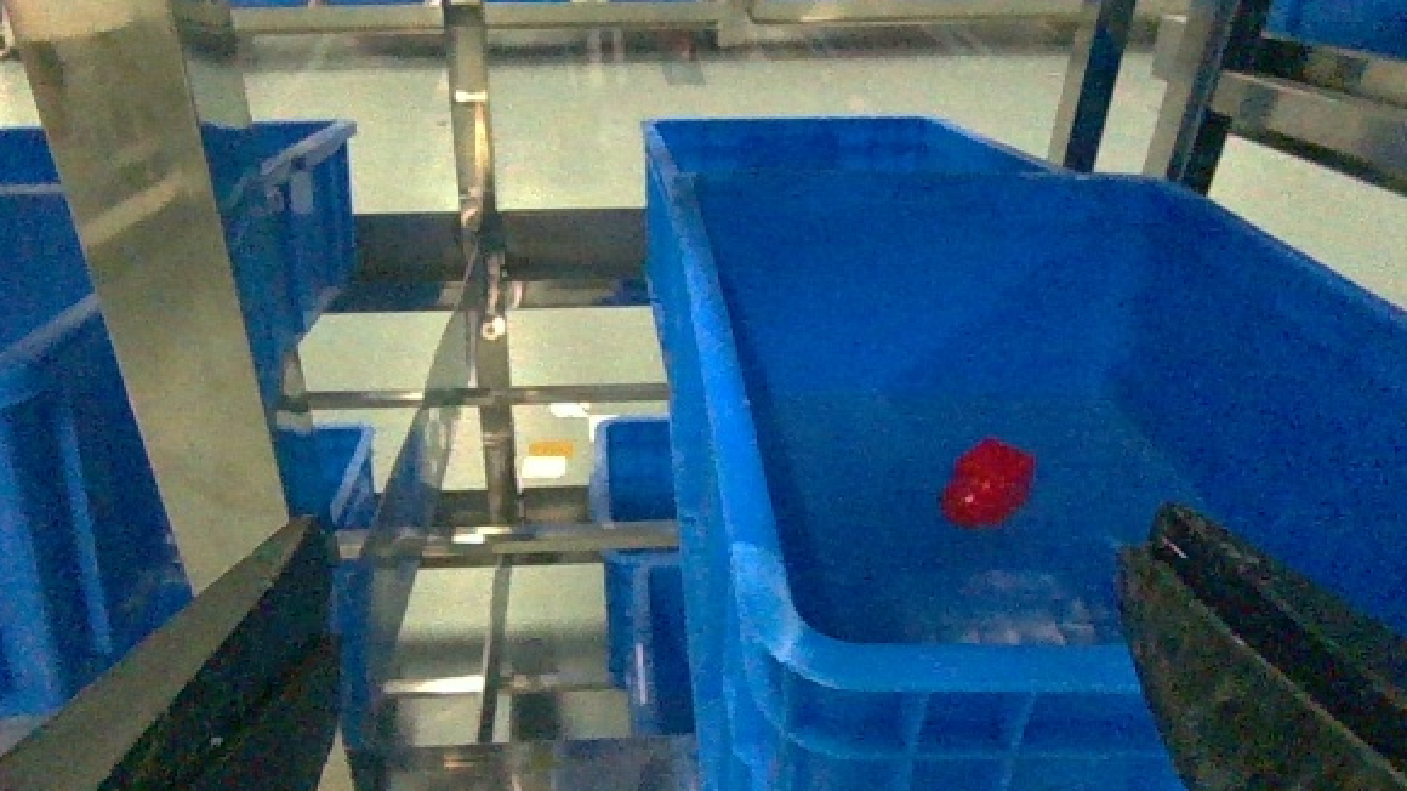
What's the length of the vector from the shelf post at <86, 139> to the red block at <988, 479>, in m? distance from the shelf post at <86, 139> to the red block at <988, 479> is roughly 0.481m
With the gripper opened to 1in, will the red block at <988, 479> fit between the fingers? no
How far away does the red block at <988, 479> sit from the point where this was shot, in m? The red block at <988, 479> appears at a camera distance of 0.558m.
